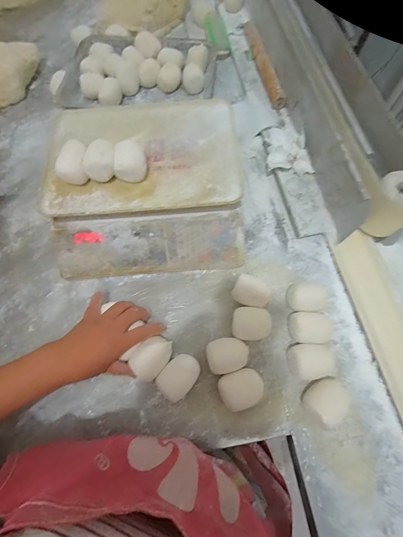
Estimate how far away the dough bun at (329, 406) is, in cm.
38.8
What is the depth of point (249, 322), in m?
0.420
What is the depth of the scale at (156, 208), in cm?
49.1
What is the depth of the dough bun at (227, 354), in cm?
41.9
